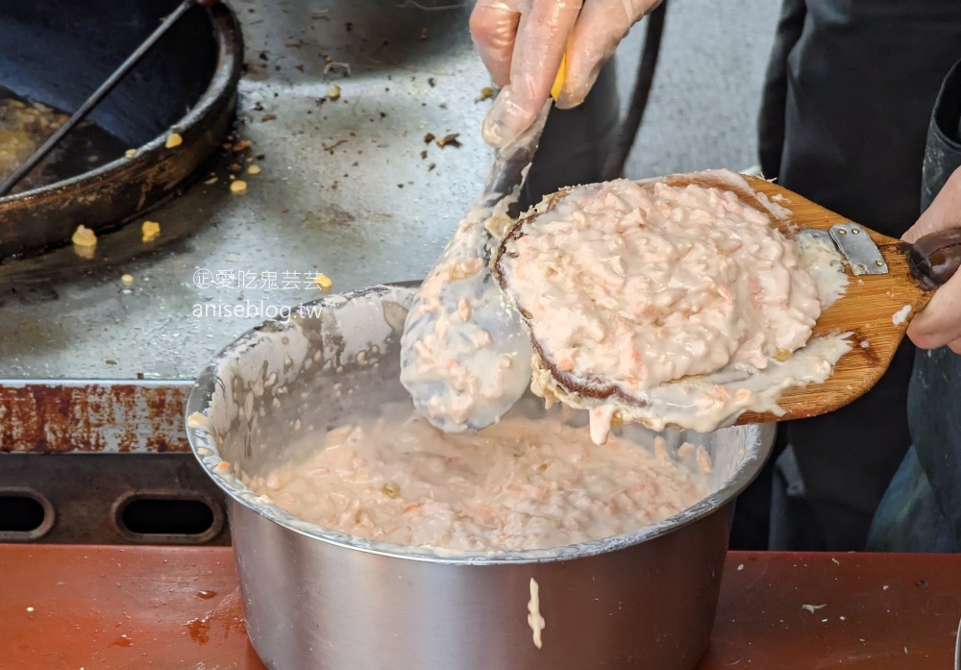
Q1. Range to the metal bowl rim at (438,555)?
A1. 30.8 inches

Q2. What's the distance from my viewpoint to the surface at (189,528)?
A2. 45.3 inches

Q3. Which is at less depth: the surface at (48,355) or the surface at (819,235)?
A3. the surface at (819,235)

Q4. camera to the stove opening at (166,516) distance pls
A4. 45.1 inches

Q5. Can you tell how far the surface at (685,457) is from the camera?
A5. 39.8 inches

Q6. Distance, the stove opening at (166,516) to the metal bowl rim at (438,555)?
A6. 16.5 inches

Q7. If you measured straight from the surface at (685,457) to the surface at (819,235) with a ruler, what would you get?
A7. 7.2 inches

